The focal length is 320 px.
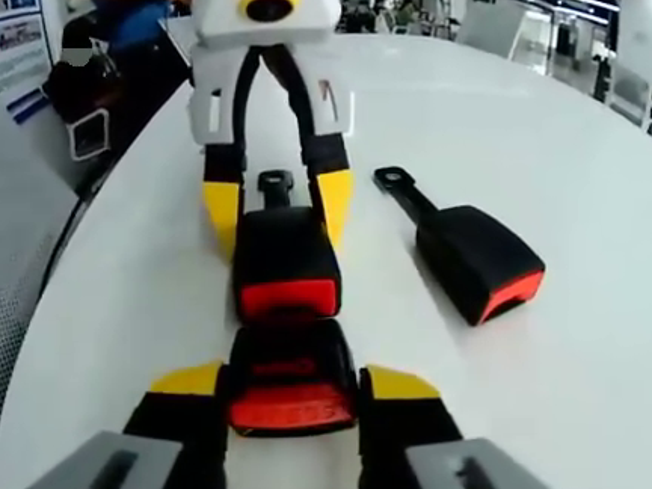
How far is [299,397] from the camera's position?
0.334ft

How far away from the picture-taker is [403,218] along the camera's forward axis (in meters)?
0.220

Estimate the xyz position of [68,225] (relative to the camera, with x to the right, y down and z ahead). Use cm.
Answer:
(-22.9, -1.4, 21.7)

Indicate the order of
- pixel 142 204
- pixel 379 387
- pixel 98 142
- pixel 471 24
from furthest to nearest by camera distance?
pixel 98 142 > pixel 471 24 > pixel 142 204 > pixel 379 387

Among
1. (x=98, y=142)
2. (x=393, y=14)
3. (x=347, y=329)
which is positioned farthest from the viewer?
(x=393, y=14)

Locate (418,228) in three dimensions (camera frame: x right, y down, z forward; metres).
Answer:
(0.057, -0.009, 0.190)

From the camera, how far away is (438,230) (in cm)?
17.4

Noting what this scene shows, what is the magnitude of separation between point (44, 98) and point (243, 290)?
203.9 centimetres

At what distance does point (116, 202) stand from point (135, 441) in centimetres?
25.5

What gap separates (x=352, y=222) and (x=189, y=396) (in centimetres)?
16.0

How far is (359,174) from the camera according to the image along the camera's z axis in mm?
265

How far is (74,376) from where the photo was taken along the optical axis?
0.120 meters

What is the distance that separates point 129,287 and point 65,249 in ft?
0.310

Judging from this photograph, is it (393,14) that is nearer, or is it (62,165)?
(62,165)

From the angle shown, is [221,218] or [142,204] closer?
[221,218]

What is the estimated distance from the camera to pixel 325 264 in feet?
0.480

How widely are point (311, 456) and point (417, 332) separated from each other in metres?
0.078

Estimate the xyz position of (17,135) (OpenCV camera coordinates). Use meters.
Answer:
(-0.273, -0.096, 0.170)

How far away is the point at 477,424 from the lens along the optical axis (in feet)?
0.372

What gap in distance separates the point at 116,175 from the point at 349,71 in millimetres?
493

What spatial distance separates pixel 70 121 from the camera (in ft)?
4.027

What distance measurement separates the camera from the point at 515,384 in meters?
0.125

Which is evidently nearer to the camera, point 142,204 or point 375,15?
point 142,204
